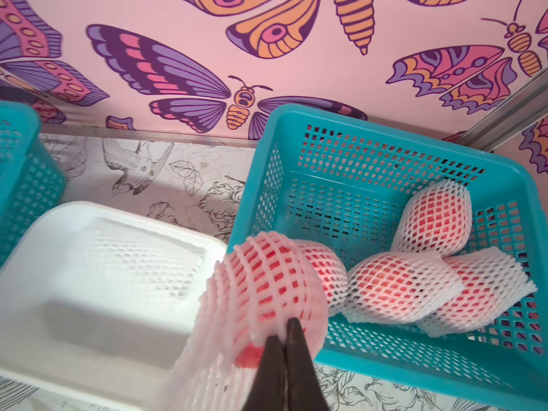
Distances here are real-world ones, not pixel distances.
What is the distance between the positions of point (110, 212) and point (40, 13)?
0.698ft

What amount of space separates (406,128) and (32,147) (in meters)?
0.507

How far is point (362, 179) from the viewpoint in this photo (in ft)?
1.195

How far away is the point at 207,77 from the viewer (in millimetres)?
315

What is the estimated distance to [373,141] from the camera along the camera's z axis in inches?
12.01

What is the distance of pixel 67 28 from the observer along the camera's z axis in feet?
0.888

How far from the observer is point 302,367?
0.069 metres

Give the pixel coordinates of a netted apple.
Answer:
(266, 281)

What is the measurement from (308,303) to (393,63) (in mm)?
307

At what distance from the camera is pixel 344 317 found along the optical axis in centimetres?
29.2

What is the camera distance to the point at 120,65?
0.308 metres

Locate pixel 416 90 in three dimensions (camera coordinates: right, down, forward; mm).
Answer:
(202, -151, 314)

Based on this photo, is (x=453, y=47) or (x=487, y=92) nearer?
(x=453, y=47)

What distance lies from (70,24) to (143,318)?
13.03 inches

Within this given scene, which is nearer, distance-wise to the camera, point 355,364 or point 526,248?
point 355,364

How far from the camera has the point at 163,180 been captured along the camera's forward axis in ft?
1.207

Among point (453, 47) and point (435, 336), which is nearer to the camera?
point (453, 47)

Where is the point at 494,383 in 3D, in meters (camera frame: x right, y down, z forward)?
(0.213, 0.159, 0.215)
